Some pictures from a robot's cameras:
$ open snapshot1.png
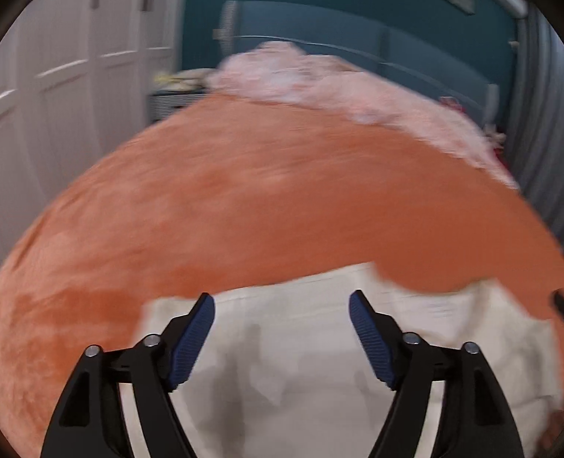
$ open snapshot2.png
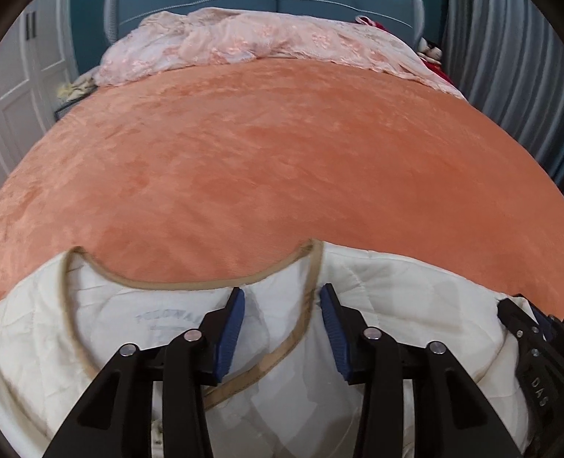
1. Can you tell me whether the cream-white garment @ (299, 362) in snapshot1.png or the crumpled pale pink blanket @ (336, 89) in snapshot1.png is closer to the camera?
the cream-white garment
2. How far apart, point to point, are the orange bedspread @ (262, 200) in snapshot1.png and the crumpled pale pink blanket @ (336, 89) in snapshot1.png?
I get 78.0 centimetres.
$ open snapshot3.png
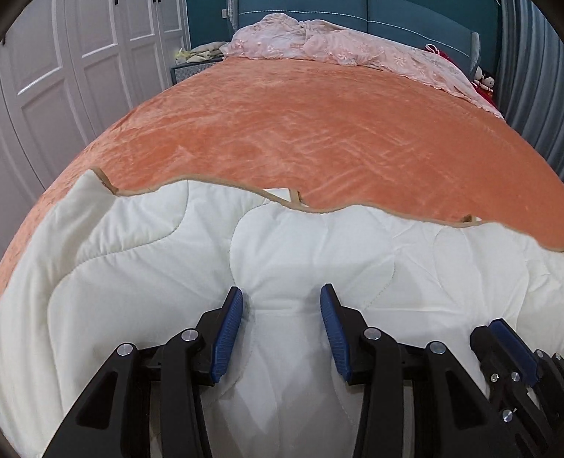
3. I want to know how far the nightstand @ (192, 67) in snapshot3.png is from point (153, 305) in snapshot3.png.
Best guess: 180.9 centimetres.
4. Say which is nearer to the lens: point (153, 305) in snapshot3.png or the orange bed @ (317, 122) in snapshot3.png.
Should be point (153, 305) in snapshot3.png.
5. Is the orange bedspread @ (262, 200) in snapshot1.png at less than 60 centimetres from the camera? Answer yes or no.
Yes.
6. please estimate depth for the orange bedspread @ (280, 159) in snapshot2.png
20.0 centimetres, roughly.
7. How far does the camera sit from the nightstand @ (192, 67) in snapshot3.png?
It's roughly 127.6 centimetres from the lens.
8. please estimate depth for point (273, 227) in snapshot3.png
The depth is 14.1 centimetres.
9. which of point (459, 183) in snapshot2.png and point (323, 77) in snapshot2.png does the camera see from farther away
It would be point (323, 77) in snapshot2.png.
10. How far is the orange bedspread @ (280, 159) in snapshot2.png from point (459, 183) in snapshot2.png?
Best guess: 20.8 centimetres.
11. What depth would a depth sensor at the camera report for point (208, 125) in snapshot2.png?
Around 25.0 centimetres.
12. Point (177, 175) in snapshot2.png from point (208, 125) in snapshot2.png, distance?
~10.4 centimetres
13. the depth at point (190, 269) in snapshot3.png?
Somewhere near 12.0 centimetres.
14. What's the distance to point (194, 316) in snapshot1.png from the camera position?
It's roughly 8.5 centimetres from the lens.
